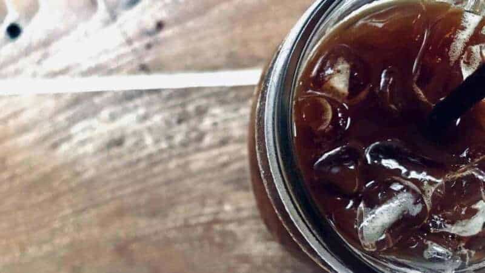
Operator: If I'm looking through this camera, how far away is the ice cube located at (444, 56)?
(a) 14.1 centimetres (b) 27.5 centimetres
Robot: b
